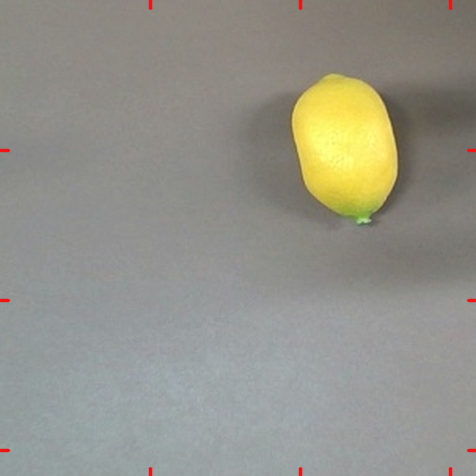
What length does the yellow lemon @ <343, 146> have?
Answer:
~91 mm
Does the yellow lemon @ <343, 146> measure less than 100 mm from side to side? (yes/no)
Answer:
yes
